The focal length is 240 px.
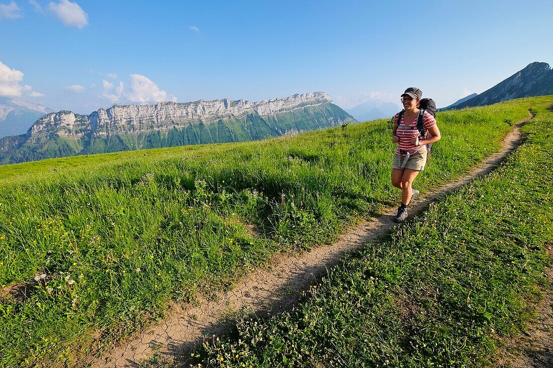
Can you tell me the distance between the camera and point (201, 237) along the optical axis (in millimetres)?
4836

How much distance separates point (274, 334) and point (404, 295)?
205 cm

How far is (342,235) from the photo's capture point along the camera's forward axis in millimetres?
5469

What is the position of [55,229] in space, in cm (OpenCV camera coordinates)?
(-426, 87, 460)

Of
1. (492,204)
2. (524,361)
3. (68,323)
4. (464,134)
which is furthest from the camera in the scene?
(464,134)

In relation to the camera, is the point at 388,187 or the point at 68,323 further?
the point at 388,187

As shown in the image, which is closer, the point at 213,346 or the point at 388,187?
the point at 213,346

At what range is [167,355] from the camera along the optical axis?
3.16 meters

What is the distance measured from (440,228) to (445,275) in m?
1.44

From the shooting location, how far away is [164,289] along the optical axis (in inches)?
155

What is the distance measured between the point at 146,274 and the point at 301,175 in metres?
4.53

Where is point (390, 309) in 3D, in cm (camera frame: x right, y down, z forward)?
(165, 180, 344)

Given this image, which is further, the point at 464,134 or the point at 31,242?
the point at 464,134

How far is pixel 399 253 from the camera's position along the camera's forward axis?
4.40 m

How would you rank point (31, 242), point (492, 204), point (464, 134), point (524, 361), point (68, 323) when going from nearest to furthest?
point (524, 361) < point (68, 323) < point (31, 242) < point (492, 204) < point (464, 134)

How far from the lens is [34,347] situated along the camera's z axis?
318 cm

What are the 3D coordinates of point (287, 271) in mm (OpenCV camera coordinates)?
(202, 1636, 4469)

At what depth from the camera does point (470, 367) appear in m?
2.72

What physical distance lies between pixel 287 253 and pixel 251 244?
0.76 m

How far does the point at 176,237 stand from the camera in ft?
15.9

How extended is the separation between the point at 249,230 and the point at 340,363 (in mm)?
3275

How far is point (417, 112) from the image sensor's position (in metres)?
5.87

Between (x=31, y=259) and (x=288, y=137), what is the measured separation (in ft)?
45.8
